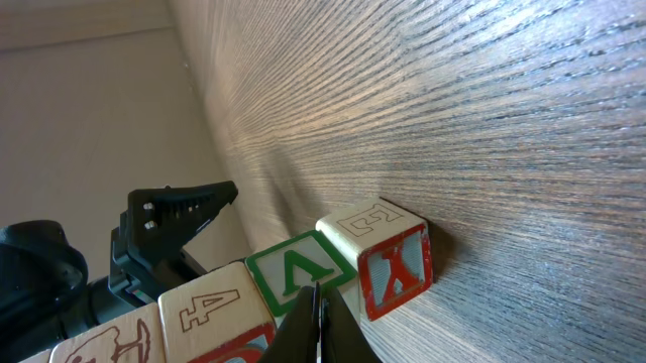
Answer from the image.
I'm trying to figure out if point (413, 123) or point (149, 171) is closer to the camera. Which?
Point (413, 123)
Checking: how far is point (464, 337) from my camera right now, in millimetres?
About 118 mm
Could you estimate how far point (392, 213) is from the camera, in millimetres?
About 122 mm
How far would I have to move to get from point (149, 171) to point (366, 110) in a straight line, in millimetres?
About 614 mm
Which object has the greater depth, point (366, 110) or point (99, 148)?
Point (99, 148)
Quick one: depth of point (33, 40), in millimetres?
About 566 mm
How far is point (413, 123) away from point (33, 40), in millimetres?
About 737 mm
